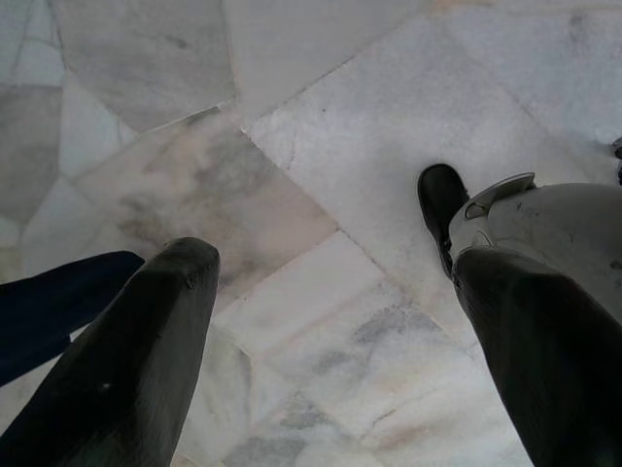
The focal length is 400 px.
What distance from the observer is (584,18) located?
537mm

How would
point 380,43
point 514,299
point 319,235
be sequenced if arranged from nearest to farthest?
point 514,299 → point 380,43 → point 319,235

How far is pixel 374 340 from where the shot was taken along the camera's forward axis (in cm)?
68.2

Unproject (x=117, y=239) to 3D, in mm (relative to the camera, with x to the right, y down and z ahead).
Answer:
(-375, 15, 748)

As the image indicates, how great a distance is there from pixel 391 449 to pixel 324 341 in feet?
0.806

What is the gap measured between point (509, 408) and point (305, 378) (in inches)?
27.10

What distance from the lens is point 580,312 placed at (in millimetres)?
64

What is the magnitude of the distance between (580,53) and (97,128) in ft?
2.579

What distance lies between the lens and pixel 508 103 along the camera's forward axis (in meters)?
0.574

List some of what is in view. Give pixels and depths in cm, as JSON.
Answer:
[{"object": "marble floor", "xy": [322, 126], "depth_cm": 62.3}]

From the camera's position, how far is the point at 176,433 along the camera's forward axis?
75mm

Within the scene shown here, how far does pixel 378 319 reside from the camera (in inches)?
26.48

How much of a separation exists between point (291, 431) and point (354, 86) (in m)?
0.639

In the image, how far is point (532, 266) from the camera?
0.256 feet

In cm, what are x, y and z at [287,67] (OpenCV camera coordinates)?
(-4.1, -25.9, 61.5)

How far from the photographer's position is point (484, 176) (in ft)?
1.966

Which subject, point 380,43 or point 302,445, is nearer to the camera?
point 380,43

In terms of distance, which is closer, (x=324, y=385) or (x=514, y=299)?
(x=514, y=299)
